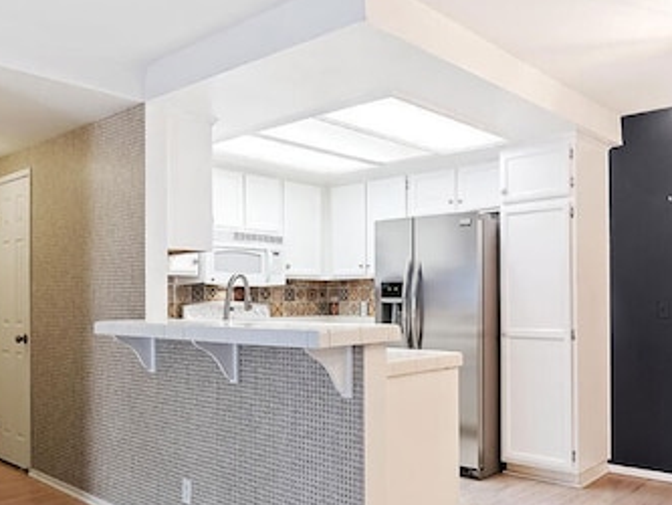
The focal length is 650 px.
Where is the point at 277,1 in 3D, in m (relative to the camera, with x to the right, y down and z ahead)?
(-0.23, -1.04, 2.86)

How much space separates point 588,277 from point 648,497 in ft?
4.59

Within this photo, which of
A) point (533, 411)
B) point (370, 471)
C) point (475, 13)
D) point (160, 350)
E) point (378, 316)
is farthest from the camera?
point (378, 316)

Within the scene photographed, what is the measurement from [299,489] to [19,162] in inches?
139

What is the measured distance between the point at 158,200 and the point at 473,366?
2.19m

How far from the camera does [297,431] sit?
2627mm

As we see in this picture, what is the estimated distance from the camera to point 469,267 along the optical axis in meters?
4.30

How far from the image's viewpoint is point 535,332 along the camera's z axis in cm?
413

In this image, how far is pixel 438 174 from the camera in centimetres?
510

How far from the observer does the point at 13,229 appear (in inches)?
199

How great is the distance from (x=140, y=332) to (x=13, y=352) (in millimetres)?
2458

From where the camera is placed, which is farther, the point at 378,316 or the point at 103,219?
the point at 378,316

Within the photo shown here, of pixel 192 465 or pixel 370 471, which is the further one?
pixel 192 465

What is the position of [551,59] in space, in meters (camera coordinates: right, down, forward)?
(1.13, -1.00, 3.34)

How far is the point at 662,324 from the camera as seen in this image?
3.99m

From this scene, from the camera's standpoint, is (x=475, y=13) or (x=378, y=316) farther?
(x=378, y=316)

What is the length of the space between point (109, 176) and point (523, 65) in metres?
2.42

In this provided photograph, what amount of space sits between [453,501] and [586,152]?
8.02 feet

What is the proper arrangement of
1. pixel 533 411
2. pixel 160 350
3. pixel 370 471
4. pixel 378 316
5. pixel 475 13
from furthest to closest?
1. pixel 378 316
2. pixel 533 411
3. pixel 160 350
4. pixel 475 13
5. pixel 370 471

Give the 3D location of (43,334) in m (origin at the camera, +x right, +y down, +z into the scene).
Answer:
(-1.91, 0.56, 4.59)

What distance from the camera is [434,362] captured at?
9.19 feet

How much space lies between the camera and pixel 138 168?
380 centimetres

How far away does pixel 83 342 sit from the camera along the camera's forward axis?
417 centimetres
